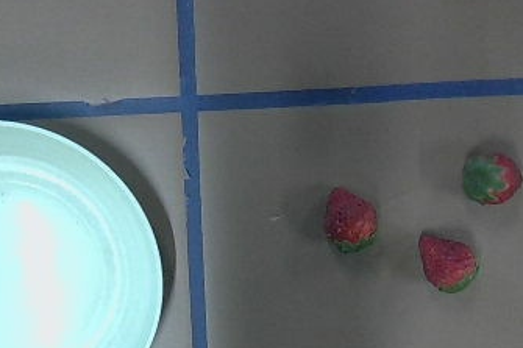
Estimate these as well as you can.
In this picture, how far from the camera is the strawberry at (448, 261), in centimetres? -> Its depth is about 43.7 cm.
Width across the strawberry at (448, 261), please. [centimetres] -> I'd say 3.3 cm.
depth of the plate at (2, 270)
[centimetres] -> Somewhere near 46.0 cm.
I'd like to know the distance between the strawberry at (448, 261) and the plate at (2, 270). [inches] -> Straight line: 10.8 in.
